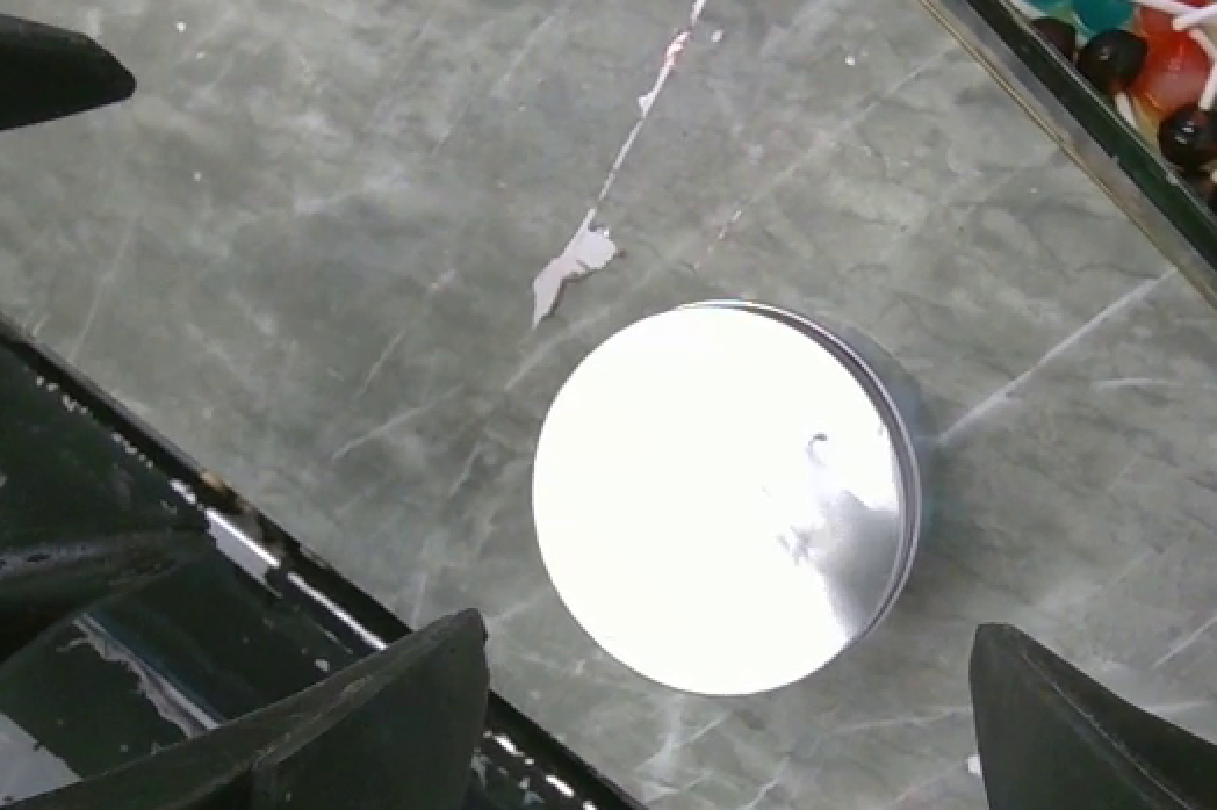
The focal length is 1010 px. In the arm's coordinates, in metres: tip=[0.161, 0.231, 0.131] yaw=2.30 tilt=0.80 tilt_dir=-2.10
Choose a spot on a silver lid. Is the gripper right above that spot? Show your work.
Silver lid: at (725, 486)
Going straight down, the gripper lands at: (821, 575)
Error right in the picture ≈ -0.019 m
Error up in the picture ≈ 0.017 m
Picture right, in the arm's axes = (cos(yaw), sin(yaw)) = (cos(2.30), sin(2.30)) = (-0.666, 0.746)
Picture up, in the arm's axes = (-sin(yaw), cos(yaw)) = (-0.746, -0.666)
Move = error right × picture right + error up × picture up = -0.019 × (-0.666, 0.746) + 0.017 × (-0.746, -0.666) = (0.000, -0.025) m
Target = tip + move = (0.161, 0.231) + (0.000, -0.025) = (0.161, 0.206) m
Length of the move = √(0.000² + (-0.025)²) = 0.025 m
Lined up (within 0.02 m)? 0.025 ≥ 0.02, so no
